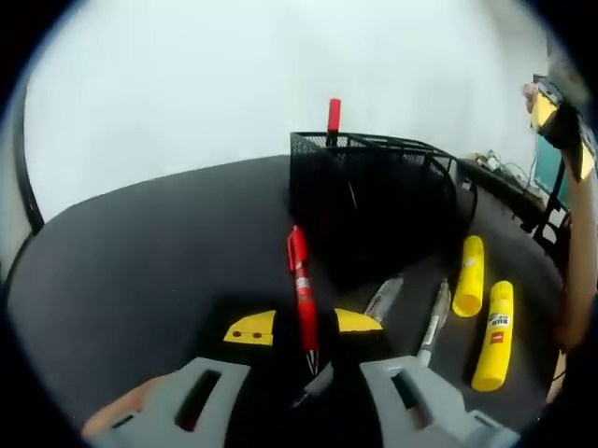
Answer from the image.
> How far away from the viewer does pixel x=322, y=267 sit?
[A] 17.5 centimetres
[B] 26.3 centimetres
[A] 17.5 centimetres
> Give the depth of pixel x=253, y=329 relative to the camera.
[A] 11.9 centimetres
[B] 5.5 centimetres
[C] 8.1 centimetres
[C] 8.1 centimetres
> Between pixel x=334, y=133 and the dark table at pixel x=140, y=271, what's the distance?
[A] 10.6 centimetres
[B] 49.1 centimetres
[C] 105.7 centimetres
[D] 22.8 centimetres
[D] 22.8 centimetres
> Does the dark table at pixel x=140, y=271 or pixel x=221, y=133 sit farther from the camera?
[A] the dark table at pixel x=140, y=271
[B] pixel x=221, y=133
[B] pixel x=221, y=133
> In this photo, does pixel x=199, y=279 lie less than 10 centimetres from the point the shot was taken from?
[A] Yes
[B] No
[B] No
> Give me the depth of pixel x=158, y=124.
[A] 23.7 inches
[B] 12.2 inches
[B] 12.2 inches
